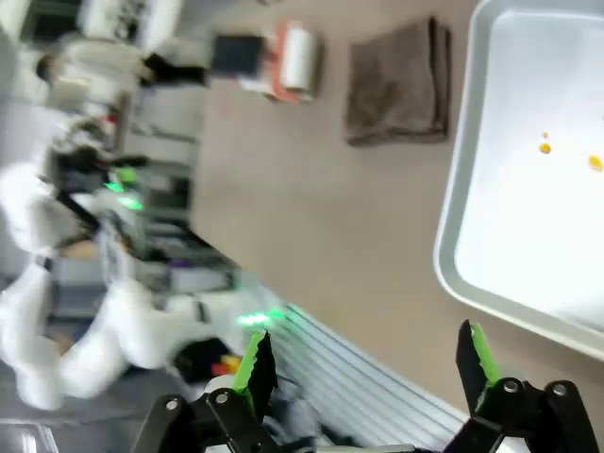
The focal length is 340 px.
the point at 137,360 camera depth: 27.0 in
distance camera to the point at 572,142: 9.9 in
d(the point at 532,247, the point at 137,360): 30.1 in
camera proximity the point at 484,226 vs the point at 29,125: the point at 484,226
